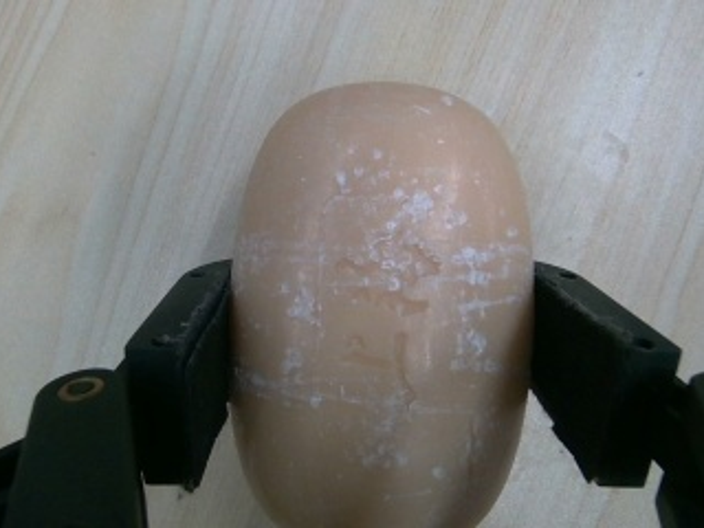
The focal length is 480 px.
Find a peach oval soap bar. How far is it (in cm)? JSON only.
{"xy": [381, 337], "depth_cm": 7.3}
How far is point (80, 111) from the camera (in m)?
0.132
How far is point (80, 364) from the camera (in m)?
0.131
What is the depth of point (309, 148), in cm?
8.0
